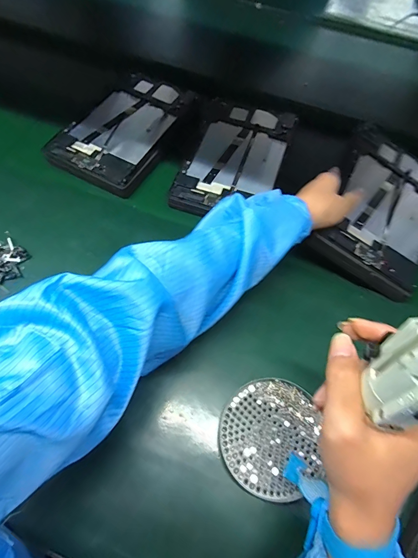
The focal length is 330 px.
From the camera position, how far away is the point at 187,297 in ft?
0.984

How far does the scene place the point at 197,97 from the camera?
23.13 inches

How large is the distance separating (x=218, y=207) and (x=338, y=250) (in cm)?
16.4

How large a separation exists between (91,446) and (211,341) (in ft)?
0.601

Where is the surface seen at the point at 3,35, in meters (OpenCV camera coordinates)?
(-0.609, -0.721, 0.992)

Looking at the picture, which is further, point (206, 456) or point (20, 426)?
point (206, 456)

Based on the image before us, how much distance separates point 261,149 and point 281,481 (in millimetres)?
462

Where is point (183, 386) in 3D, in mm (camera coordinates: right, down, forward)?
(-29, 124, 386)

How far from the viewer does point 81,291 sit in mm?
243

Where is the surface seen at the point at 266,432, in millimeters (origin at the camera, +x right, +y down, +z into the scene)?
(61, 164, 358)

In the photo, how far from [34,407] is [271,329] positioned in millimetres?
296

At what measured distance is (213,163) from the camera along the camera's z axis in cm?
52.8

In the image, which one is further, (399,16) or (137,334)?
(399,16)

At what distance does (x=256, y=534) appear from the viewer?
1.068 feet

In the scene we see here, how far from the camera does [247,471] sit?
0.340 m

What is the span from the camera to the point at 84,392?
0.223 meters

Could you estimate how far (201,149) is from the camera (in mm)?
542

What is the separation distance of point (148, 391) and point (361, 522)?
235 mm

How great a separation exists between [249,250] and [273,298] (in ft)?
0.401

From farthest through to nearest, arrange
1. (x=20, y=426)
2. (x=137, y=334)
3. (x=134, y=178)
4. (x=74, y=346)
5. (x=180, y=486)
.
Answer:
(x=134, y=178) > (x=180, y=486) > (x=137, y=334) > (x=74, y=346) > (x=20, y=426)

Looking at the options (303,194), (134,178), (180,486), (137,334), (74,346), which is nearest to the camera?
(74,346)

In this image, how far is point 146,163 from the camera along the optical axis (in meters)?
0.527

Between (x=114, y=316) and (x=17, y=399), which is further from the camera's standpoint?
(x=114, y=316)
